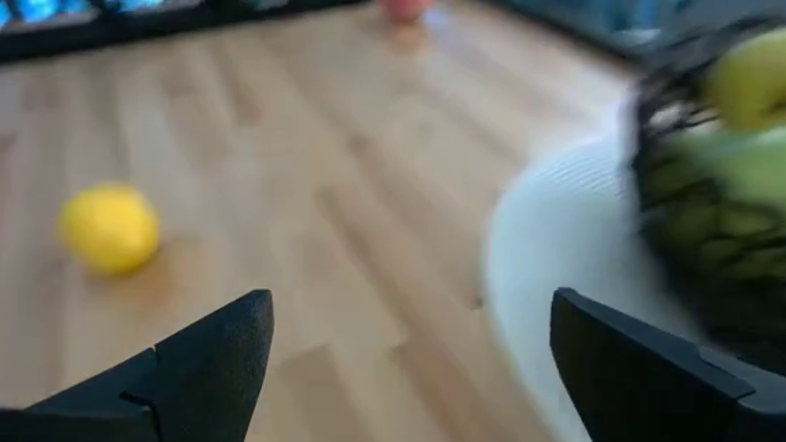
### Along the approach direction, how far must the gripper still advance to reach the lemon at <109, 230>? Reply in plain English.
About 16.6 cm, forward only.

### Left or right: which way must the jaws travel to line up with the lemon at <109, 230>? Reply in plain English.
Looks like left.

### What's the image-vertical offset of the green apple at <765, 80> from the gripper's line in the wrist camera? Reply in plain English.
Target offset 5.2 cm up.

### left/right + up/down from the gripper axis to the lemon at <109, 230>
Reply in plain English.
Move the gripper 17.6 cm left and 3.6 cm down.

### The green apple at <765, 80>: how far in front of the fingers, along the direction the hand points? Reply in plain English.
Looks like 13.7 cm.

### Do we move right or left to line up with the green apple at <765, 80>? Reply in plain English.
The green apple at <765, 80>? right.

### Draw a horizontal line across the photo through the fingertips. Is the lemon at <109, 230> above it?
Yes.

